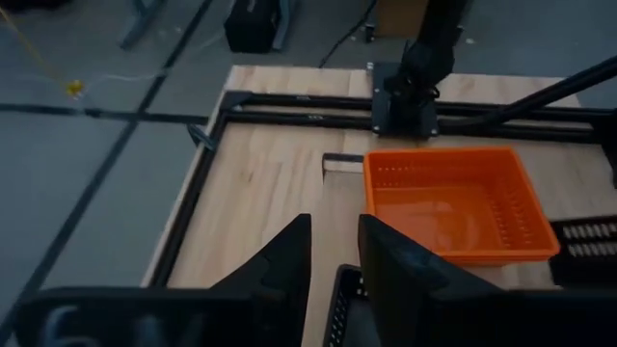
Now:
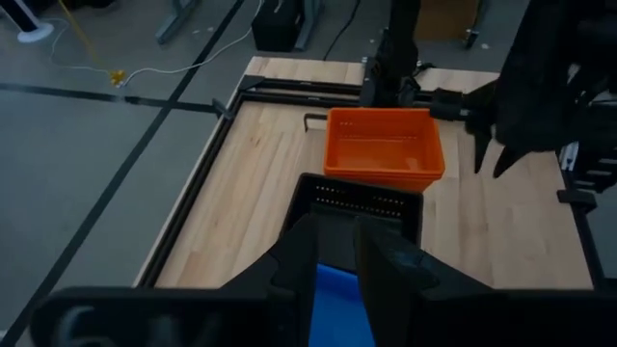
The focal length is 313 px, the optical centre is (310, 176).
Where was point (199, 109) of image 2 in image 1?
[172, 120]
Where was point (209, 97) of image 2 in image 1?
[183, 108]
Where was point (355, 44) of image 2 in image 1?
[336, 42]
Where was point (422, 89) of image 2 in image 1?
[442, 99]
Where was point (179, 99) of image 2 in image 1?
[149, 110]
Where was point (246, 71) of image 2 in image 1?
[227, 85]
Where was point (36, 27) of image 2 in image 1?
out of view
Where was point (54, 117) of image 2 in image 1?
[1, 136]
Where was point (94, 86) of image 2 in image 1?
[49, 98]
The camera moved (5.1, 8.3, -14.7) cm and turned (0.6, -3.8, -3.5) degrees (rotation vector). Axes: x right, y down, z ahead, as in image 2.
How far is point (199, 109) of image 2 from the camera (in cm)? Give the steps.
Same point in image 1: (172, 120)
Lens distortion: small
With the camera's turn undone = (172, 120) rotated by (-0.6, 3.8, 3.5) degrees = (200, 117)
Parallax in y = 117 - 109 = 8 px, too small to triangulate
Estimated depth ≈ 211.6 cm
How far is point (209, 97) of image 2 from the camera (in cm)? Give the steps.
Same point in image 1: (183, 108)
Lens distortion: small
With the camera's turn undone = (183, 108) rotated by (-0.6, 3.8, 3.5) degrees = (211, 106)
Parallax in y = 106 - 97 = 9 px, too small to triangulate
Estimated depth ≈ 217.4 cm
